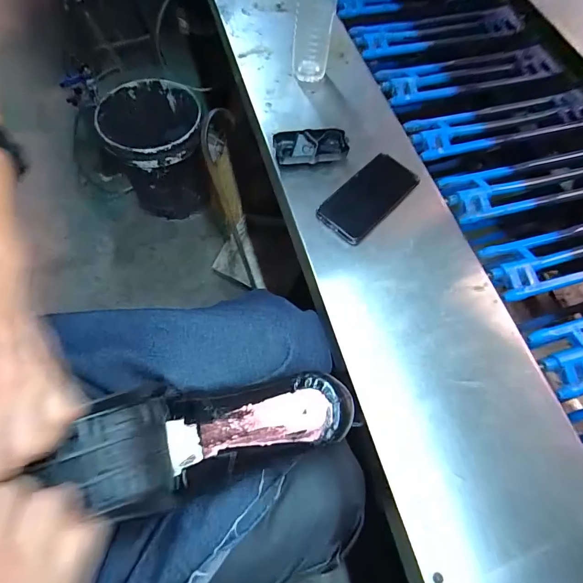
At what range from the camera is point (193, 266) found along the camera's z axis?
1312 millimetres

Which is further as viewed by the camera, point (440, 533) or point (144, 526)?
point (440, 533)

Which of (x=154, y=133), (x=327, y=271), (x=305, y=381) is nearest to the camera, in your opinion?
(x=305, y=381)

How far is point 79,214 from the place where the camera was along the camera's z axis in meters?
1.368

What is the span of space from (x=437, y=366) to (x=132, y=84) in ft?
4.109

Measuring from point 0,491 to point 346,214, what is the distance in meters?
0.456

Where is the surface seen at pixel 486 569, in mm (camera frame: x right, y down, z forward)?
(195, 278, 349)

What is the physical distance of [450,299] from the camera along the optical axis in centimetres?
47.0

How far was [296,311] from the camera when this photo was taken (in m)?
0.420

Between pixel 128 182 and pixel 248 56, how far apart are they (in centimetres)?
89.6

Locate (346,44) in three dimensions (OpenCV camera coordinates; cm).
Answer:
(10.9, -49.3, 69.6)

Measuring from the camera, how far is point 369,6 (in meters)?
0.812

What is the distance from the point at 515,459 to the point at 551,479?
0.042 m

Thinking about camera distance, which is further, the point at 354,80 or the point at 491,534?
the point at 354,80

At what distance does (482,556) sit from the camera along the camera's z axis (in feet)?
1.157

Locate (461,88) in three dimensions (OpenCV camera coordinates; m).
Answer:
(0.353, -0.423, 0.726)

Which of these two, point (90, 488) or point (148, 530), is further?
point (148, 530)

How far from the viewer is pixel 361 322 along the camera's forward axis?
1.474 feet

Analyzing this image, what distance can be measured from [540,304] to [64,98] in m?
1.837

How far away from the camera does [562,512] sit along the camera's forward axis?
1.232 ft

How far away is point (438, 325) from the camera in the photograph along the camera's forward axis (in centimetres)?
45.4

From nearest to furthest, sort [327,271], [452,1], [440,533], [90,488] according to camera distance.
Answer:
[90,488], [440,533], [327,271], [452,1]

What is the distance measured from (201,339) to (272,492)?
163 millimetres
